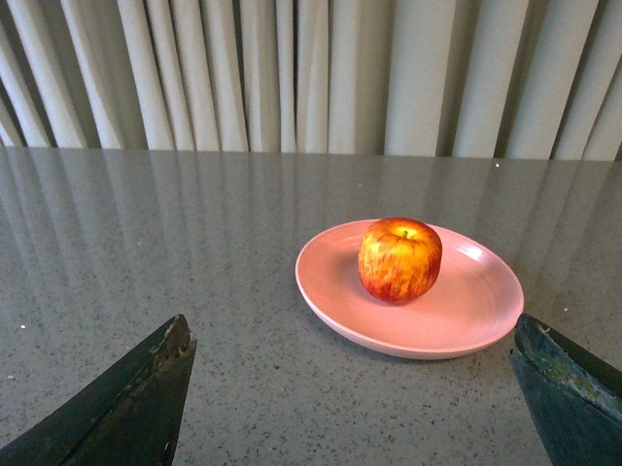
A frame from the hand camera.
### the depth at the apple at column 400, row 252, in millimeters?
In camera coordinates, the apple at column 400, row 252 has a depth of 304 mm.

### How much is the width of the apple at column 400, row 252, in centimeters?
Side to side, the width of the apple at column 400, row 252 is about 6.5 cm.

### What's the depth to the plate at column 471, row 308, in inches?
The distance between the lens and the plate at column 471, row 308 is 13.1 in.

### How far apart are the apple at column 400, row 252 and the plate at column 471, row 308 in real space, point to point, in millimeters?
The apple at column 400, row 252 and the plate at column 471, row 308 are 89 mm apart.

